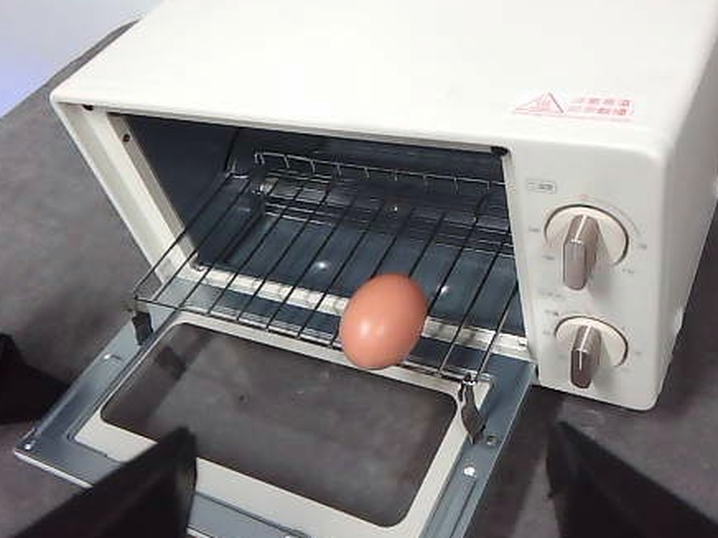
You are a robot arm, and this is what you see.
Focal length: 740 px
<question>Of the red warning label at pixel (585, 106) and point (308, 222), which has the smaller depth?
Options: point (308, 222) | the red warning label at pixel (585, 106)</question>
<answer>the red warning label at pixel (585, 106)</answer>
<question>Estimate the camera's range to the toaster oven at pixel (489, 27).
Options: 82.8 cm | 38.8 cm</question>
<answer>38.8 cm</answer>
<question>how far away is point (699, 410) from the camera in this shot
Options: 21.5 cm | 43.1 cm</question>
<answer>43.1 cm</answer>
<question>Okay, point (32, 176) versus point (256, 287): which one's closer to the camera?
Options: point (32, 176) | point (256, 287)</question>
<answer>point (256, 287)</answer>
